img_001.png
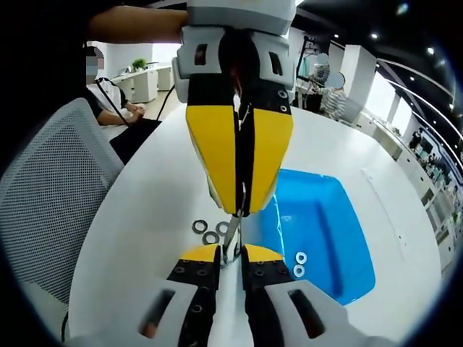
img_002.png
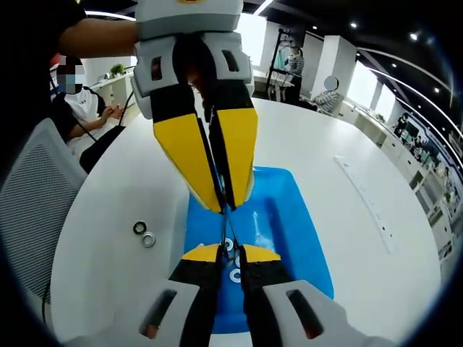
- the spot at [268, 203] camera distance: 8.2 inches
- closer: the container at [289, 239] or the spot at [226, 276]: the spot at [226, 276]
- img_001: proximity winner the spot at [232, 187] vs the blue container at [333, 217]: the spot at [232, 187]
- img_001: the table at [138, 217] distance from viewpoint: 6.5 inches
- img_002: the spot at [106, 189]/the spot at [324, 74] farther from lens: the spot at [324, 74]
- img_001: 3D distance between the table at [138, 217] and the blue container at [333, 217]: 10.5 inches
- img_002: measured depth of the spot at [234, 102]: 2.8 inches
